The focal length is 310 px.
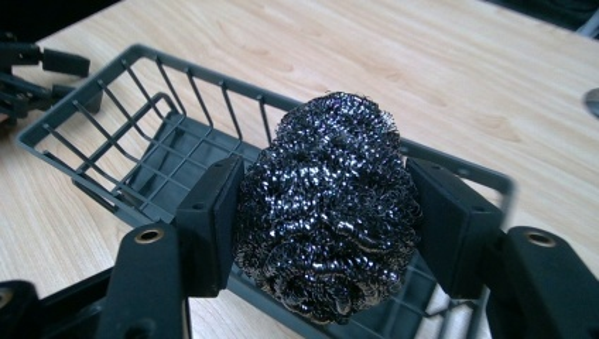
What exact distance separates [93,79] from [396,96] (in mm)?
243

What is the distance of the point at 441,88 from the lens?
29.3cm

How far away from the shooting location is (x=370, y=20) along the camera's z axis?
35.8 centimetres

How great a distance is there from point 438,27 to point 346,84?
0.136m

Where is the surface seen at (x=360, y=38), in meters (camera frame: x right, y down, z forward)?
(0.070, -0.147, 0.342)

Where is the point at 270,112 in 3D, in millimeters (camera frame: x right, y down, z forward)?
(-27, -56, 296)

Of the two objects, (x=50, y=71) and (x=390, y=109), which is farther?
(x=50, y=71)

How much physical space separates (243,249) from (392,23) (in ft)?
1.152

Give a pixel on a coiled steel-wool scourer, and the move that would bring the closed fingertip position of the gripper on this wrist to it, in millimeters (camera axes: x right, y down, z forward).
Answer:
(325,202), offset (-2, 0, -35)

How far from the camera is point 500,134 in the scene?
0.851 feet

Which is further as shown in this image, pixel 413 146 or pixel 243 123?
pixel 243 123

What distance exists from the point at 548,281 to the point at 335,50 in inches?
12.51

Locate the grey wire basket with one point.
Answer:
[140,141]

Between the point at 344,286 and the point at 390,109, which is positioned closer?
the point at 344,286

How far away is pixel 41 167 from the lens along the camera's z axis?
0.923ft

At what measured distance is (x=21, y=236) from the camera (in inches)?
9.72

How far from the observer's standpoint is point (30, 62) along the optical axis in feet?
0.992

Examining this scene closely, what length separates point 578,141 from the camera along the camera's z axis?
249 mm

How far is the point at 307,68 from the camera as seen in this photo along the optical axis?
32.4 centimetres
